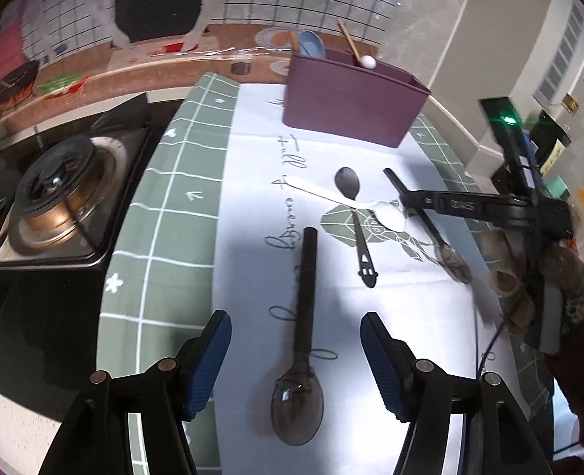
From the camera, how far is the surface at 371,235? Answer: 23.0 centimeters
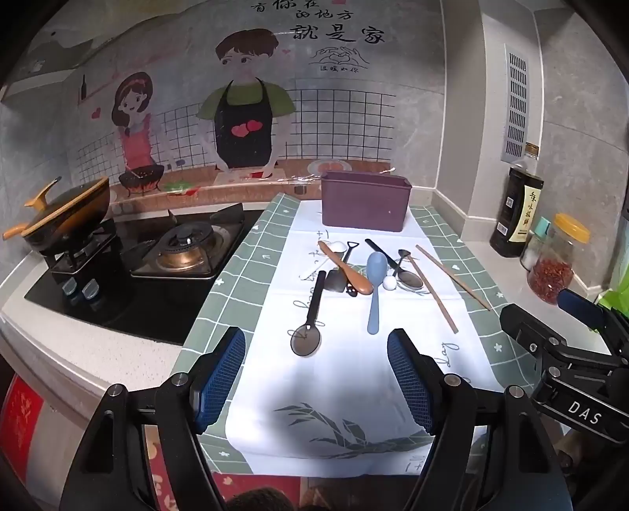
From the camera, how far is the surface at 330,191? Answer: 48.0 centimeters
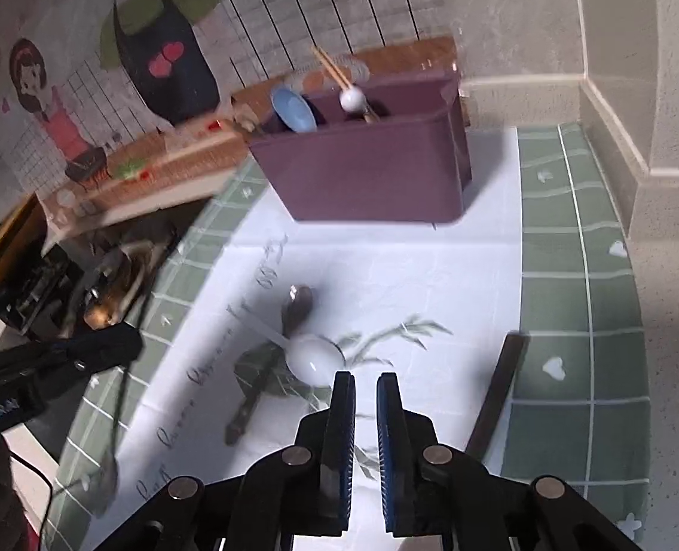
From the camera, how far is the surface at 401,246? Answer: 30.4 centimeters
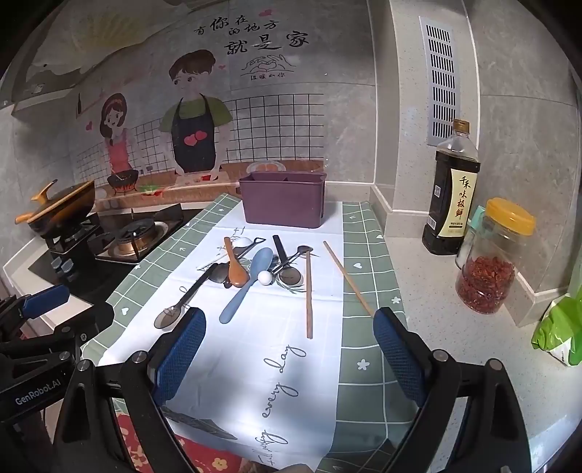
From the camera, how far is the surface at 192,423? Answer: 15.5 centimeters
